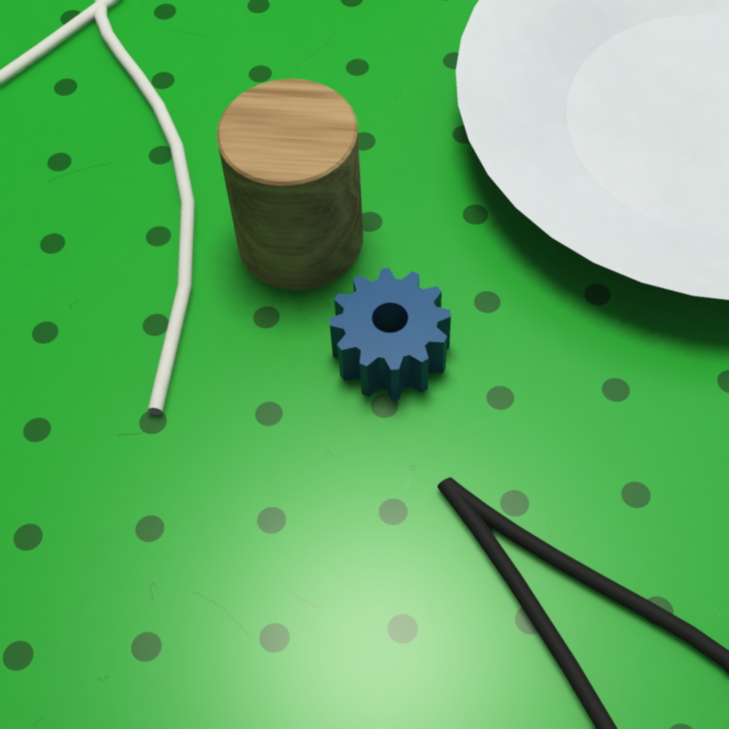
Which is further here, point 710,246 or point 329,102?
point 710,246

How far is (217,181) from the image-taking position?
1.340 ft

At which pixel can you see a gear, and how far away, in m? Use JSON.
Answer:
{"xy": [394, 351], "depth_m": 0.352}

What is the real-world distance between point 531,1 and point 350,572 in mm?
207

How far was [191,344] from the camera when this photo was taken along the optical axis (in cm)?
37.6

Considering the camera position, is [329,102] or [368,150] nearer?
[329,102]

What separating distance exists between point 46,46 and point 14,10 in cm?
2.7

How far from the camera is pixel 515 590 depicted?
32.9 cm

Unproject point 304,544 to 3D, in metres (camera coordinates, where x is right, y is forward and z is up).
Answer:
(-0.016, 0.342, -0.049)

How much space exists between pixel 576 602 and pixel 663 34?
207 mm

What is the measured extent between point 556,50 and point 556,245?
0.247ft

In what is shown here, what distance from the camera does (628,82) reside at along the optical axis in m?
0.420

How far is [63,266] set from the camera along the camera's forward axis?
39.3 cm

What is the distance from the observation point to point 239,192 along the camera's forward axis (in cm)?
35.3

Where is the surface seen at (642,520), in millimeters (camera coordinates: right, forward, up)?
(75, 342, -42)

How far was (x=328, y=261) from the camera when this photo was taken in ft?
1.233

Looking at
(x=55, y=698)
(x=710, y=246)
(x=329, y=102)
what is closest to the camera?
(x=55, y=698)

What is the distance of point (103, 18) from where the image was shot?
0.443 meters
